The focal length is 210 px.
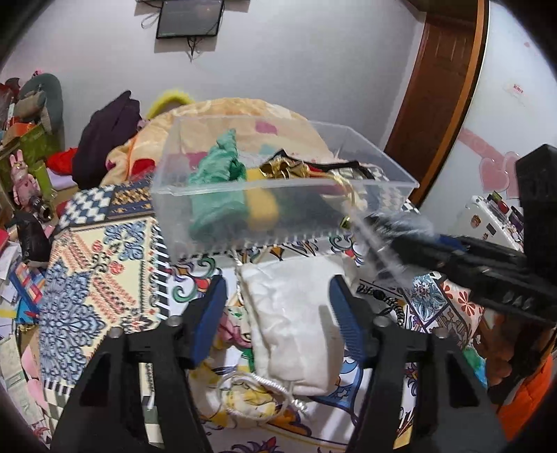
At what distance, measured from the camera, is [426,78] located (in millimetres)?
1341

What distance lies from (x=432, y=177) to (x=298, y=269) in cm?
141.1

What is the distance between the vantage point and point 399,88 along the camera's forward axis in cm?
166.3

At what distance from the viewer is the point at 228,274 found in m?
0.172

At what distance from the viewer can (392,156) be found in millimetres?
2034

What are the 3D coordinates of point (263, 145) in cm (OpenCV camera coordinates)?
(-2.2, -11.1, 28.4)

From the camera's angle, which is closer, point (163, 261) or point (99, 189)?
point (163, 261)

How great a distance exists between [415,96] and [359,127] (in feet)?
2.421

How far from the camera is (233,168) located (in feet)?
0.629

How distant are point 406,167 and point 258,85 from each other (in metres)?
1.628

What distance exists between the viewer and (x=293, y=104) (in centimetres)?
151.8

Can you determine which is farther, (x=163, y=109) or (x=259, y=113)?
(x=163, y=109)

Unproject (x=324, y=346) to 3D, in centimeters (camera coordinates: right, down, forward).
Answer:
(2.6, 6.8, 10.3)

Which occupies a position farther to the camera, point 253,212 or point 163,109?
point 163,109

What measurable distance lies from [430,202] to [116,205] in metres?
1.569

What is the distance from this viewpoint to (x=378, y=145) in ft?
7.116

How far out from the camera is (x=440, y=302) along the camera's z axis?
0.179 meters

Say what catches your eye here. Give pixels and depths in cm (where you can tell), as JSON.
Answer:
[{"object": "green cloth", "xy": [218, 167], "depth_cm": 18.5}, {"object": "clear plastic bin", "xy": [223, 223]}, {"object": "white drawstring pouch", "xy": [292, 324], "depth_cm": 11.1}, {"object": "folded peach blanket", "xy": [232, 107], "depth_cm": 69.6}, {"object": "wooden door", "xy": [442, 87]}]
